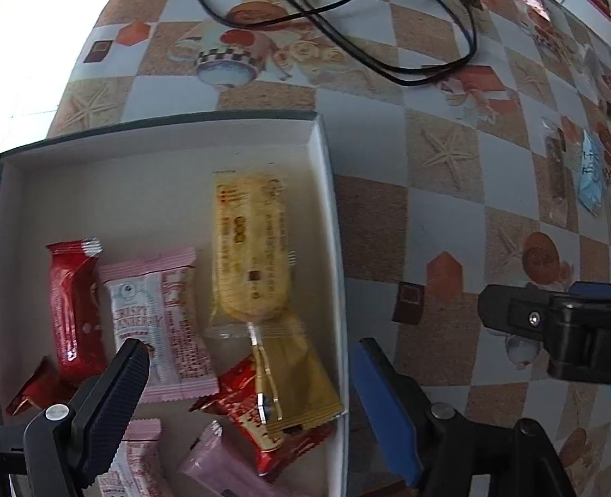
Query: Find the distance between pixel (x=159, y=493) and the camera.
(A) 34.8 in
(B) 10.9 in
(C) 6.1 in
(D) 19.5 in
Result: C
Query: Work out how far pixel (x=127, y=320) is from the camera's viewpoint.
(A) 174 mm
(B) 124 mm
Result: A
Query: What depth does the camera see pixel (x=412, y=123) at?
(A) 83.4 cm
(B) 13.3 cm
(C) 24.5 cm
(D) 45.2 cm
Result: C
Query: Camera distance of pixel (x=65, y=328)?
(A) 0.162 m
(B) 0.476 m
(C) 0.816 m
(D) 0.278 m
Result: A
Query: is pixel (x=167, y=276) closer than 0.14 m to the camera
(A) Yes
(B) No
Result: B
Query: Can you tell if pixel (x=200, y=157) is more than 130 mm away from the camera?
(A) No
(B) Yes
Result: B
